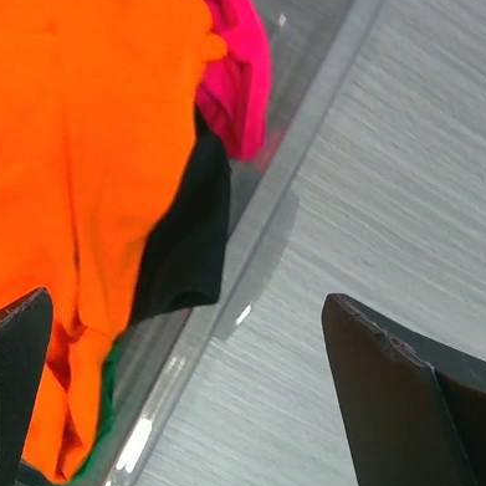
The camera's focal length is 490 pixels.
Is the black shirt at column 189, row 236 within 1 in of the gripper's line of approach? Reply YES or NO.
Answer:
NO
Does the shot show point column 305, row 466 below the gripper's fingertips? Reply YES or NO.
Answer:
YES.
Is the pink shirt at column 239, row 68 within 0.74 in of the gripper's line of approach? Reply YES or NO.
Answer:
NO
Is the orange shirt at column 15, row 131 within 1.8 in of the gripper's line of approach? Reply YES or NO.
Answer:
NO
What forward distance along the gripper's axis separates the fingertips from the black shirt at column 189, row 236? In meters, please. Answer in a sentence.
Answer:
For the fingertips to be even with the black shirt at column 189, row 236, the arm must advance 0.091 m.
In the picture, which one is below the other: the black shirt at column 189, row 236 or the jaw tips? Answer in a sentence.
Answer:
In the picture, the jaw tips are below the black shirt at column 189, row 236.
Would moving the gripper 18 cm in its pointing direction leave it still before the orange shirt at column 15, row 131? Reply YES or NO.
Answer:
NO
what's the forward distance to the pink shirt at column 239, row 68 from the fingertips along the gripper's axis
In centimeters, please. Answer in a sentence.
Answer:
The forward distance from the fingertips along the approach axis to the pink shirt at column 239, row 68 is 19.2 cm.
